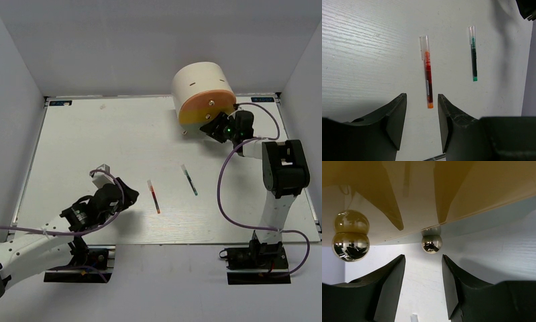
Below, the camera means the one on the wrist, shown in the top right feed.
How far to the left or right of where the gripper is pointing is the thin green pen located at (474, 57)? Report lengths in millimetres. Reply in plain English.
The left/right gap between the gripper fingers and the thin green pen located at (474, 57) measures 128 millimetres to the right.

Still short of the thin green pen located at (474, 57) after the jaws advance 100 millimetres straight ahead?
Yes

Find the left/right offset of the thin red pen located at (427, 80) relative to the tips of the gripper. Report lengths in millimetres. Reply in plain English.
The left/right gap between the gripper fingers and the thin red pen located at (427, 80) measures 7 millimetres to the right.

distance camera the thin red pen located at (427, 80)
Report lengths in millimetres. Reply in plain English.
The z-distance from the camera to the thin red pen located at (427, 80) is 255 millimetres.

